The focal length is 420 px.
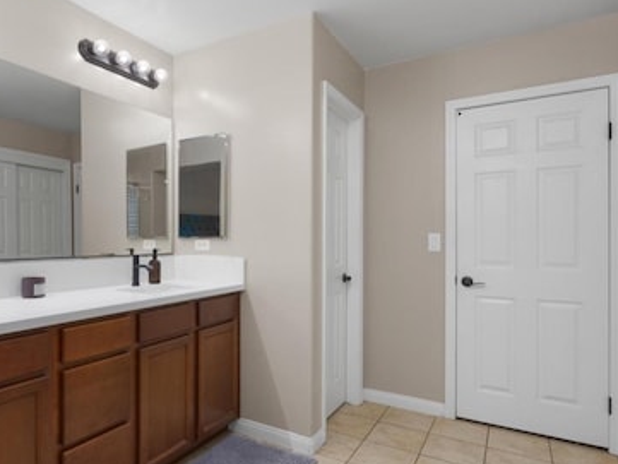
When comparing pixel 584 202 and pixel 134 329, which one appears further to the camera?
pixel 584 202

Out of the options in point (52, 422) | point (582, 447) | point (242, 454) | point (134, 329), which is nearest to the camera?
point (52, 422)

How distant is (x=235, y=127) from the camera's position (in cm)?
249

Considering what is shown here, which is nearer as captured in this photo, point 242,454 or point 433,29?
point 242,454

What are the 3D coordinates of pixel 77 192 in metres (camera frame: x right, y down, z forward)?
(-1.25, -0.21, 2.04)

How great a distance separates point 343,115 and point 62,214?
6.33ft

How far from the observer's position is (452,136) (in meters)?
2.91

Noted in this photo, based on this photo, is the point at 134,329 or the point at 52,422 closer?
the point at 52,422

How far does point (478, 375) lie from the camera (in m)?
2.87

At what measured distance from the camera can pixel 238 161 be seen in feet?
8.13

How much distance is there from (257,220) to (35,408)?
1.47m

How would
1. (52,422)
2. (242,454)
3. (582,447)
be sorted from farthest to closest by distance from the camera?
1. (582,447)
2. (242,454)
3. (52,422)

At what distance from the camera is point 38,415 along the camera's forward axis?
1297mm

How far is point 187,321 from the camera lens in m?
2.01

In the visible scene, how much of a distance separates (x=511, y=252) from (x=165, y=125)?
2.31 metres

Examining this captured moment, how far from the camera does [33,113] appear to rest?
185 cm

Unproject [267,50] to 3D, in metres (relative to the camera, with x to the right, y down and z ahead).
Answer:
(-0.27, -1.05, 2.41)

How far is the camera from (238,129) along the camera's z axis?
2483 mm

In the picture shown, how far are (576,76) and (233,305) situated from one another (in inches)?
92.9

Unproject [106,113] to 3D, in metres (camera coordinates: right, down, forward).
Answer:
(-1.16, -0.67, 2.19)

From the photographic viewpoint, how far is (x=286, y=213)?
2.36m

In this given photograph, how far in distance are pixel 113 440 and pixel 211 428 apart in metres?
0.68

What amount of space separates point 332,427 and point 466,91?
231cm
